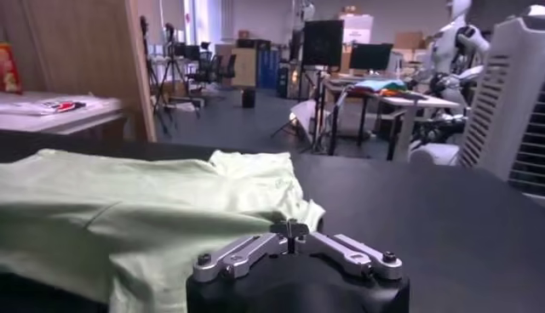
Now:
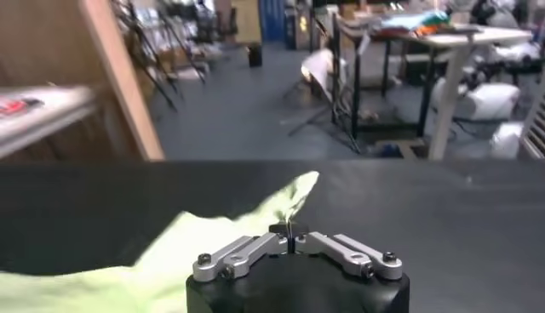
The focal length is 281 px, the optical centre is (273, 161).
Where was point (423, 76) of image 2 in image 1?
[391, 132]
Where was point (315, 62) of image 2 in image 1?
[301, 109]
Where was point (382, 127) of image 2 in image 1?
hidden
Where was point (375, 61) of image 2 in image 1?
[354, 115]
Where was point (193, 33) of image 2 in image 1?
[193, 72]
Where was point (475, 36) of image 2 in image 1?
[419, 101]
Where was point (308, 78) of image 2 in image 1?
[294, 123]
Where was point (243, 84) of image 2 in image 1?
[234, 121]
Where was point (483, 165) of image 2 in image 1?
[382, 162]
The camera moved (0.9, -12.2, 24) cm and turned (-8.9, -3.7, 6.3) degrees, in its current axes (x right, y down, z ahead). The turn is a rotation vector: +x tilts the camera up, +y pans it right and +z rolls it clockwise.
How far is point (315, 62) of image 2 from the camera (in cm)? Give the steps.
Match in image 1: (301, 109)
Lens distortion: small
Without the rotation = (301, 109) rotated by (8.9, 3.7, -6.3) degrees = (312, 58)
Parallax in y = 58 - 62 = -4 px, too small to triangulate
Estimated depth: about 293.7 cm
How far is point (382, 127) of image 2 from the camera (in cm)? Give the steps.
Match in image 1: hidden, so can't triangulate
Estimated depth: about 221.4 cm
